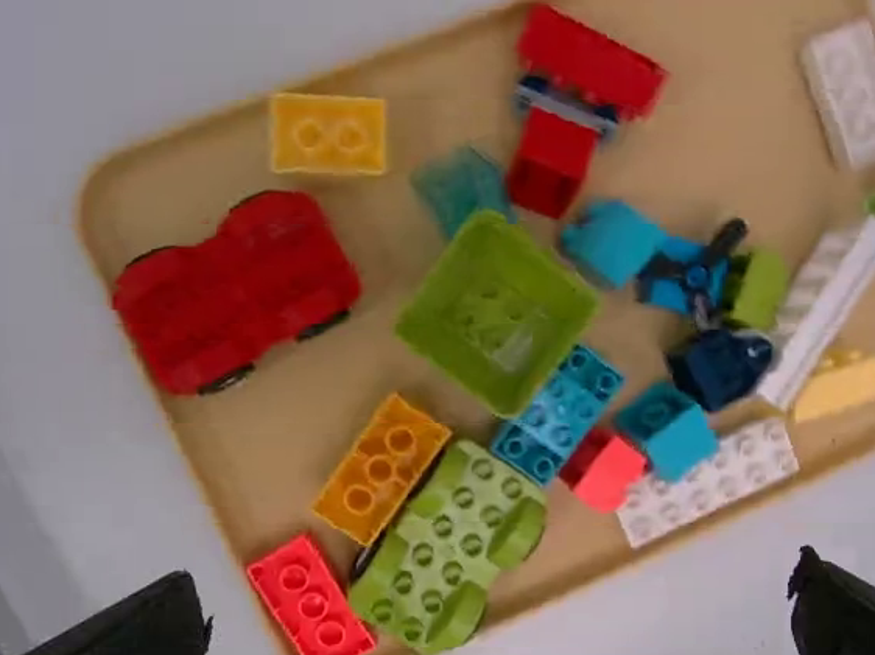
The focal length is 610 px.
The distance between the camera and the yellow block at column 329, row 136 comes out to twenty-six centimetres.
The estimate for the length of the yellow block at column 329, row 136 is five centimetres.
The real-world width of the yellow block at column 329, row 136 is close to three centimetres.
